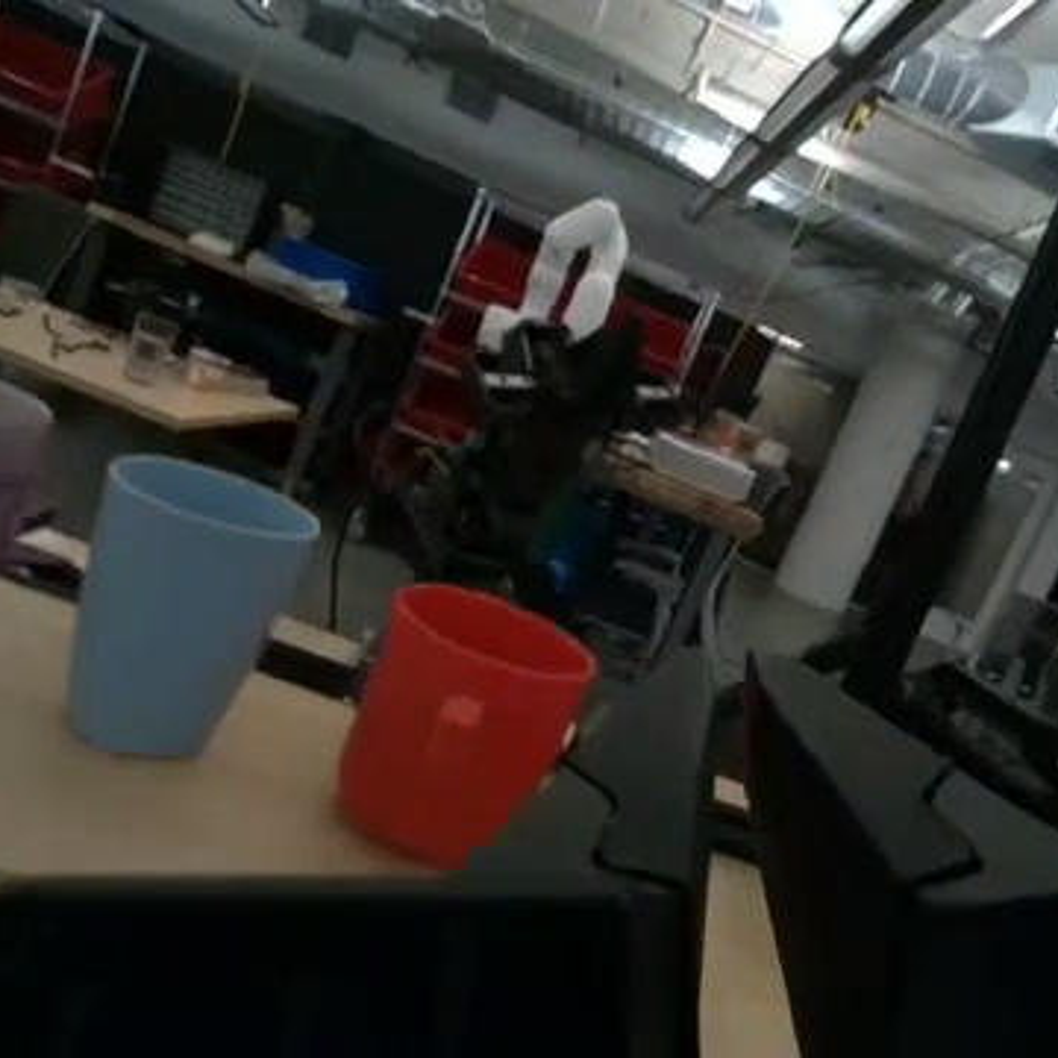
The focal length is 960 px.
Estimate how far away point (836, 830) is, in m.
0.07
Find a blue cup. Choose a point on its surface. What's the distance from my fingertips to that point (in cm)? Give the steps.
Where the fingertips would meet: pixel (745, 704), depth ≈ 11.0 cm
Blue cup: pixel (201, 539), depth ≈ 33.9 cm
Ahead = object depth - fingertip depth = 33.9 - 11.0 = 22.9 cm
Right of the fingertips ≈ -17.3 cm
Down from the fingertips ≈ -1.9 cm
Distance = √(ahead² + right² + down²) = √(22.9² + (-17.3)² + (-1.9)²) = 28.8 cm
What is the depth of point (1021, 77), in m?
3.40
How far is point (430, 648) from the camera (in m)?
0.36
